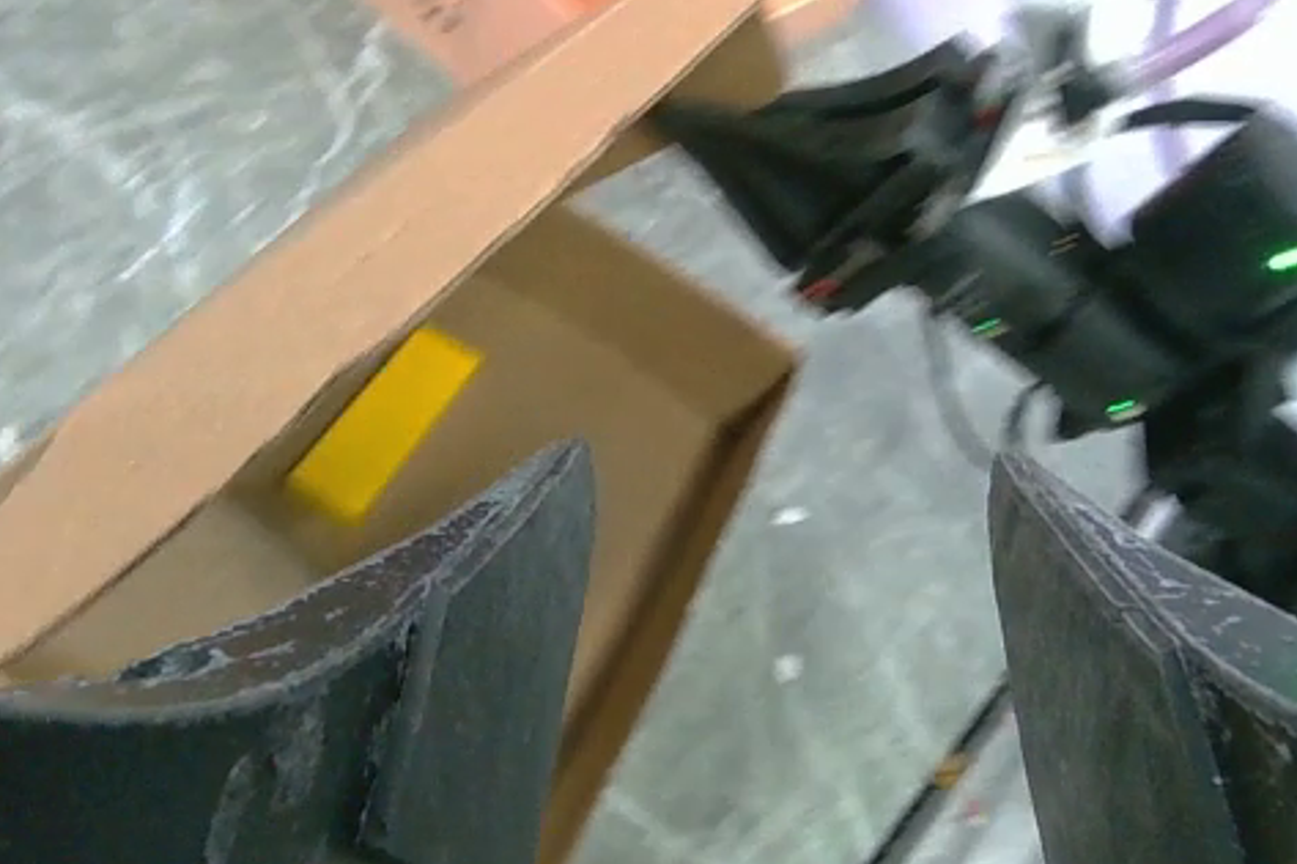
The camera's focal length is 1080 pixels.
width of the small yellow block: 1.2 inches
